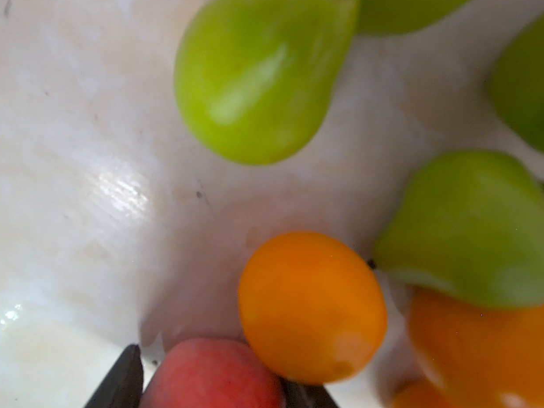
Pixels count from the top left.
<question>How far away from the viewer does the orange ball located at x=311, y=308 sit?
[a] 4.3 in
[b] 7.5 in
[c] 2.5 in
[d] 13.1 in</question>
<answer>c</answer>
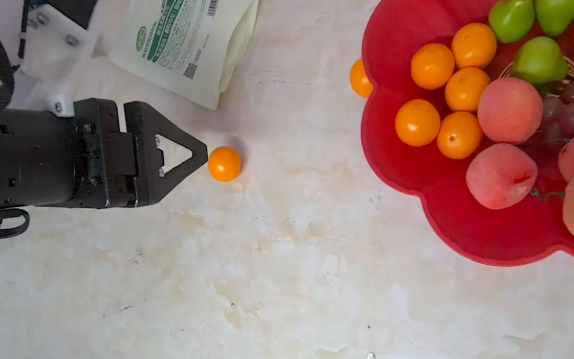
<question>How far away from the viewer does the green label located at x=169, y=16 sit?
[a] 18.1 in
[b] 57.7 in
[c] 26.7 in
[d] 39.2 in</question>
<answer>a</answer>
